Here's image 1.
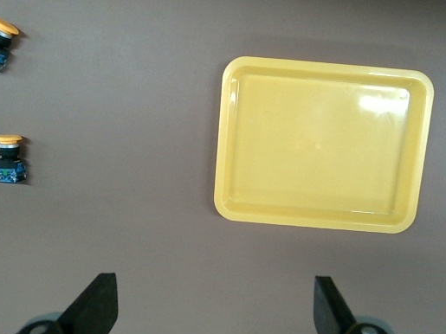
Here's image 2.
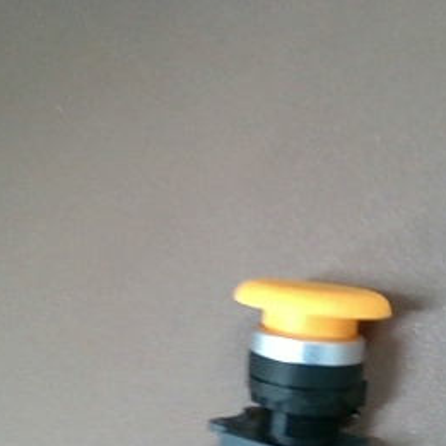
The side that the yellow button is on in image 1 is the left.
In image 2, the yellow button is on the right.
